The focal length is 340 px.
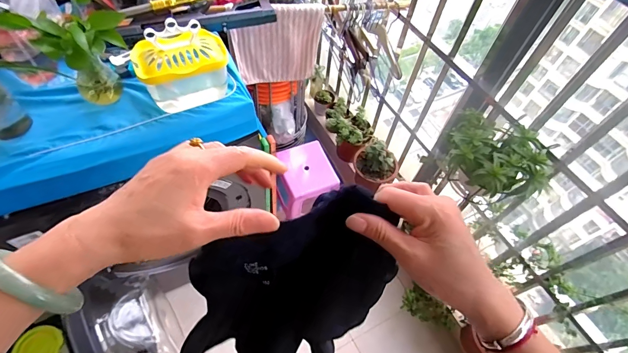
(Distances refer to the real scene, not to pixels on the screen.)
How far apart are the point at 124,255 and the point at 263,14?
2.620 ft

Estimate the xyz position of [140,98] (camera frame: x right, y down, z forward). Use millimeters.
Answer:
(-391, -175, 766)

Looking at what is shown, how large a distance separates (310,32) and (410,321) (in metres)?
1.108

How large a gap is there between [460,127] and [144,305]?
922mm

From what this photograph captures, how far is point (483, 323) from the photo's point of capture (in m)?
0.260

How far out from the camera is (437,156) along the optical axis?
3.948ft

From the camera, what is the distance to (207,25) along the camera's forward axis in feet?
2.785

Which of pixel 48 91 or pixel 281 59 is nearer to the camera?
pixel 48 91

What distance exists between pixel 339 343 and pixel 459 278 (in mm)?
1155

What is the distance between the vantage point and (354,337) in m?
1.295

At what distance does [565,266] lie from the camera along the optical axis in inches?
36.41

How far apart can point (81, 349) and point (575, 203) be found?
1.120 m

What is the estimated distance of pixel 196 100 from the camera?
77.6 centimetres

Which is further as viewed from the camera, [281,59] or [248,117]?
[281,59]

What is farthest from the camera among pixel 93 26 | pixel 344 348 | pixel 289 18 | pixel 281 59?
pixel 344 348

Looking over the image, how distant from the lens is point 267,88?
50.48 inches

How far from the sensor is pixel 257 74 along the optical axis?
117.9cm

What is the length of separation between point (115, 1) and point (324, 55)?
1.024 meters

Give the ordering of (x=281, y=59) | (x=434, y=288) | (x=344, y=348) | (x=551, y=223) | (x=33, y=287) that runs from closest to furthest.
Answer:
(x=33, y=287), (x=434, y=288), (x=551, y=223), (x=281, y=59), (x=344, y=348)

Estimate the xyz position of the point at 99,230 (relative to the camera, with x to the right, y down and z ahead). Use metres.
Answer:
(-0.145, 0.037, 0.230)

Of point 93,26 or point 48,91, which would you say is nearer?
point 93,26

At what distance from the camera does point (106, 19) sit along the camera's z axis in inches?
25.42

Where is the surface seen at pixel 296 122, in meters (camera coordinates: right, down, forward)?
(-0.075, -0.240, 1.506)
